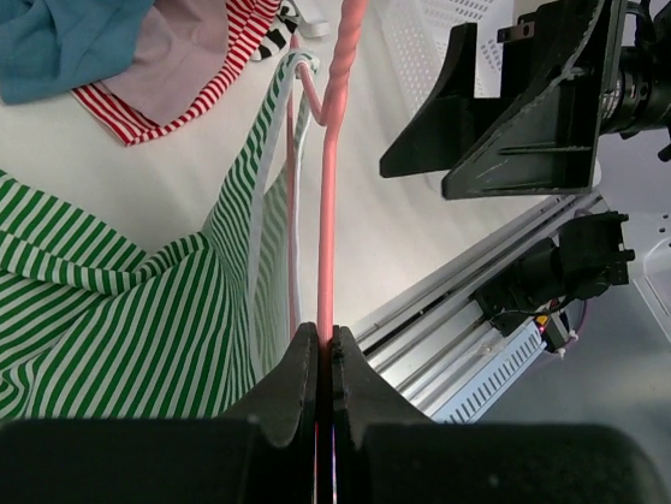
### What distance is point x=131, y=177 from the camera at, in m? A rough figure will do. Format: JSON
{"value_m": 0.43}

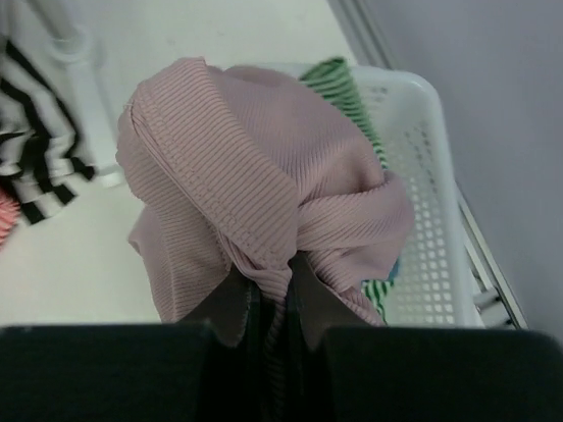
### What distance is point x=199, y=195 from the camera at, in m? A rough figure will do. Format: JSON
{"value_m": 0.11}

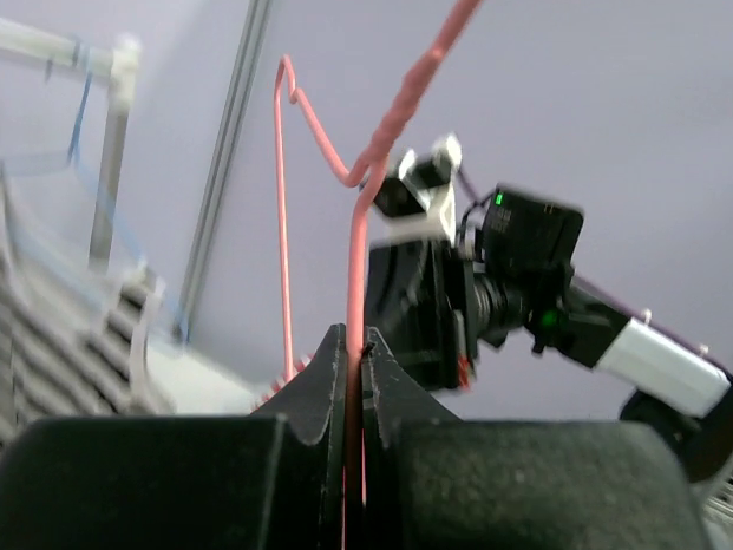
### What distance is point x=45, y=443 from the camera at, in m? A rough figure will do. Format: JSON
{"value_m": 0.03}

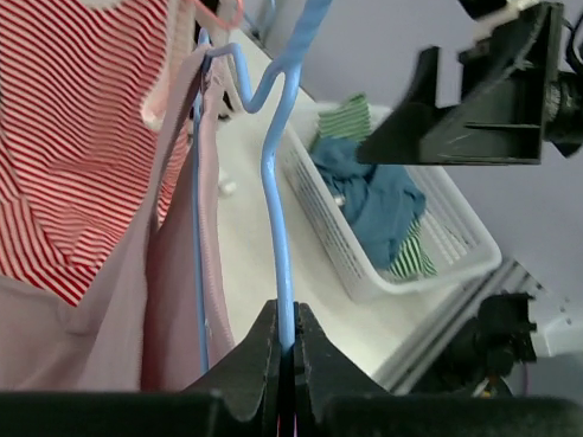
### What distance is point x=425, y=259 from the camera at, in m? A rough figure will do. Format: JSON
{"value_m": 0.76}

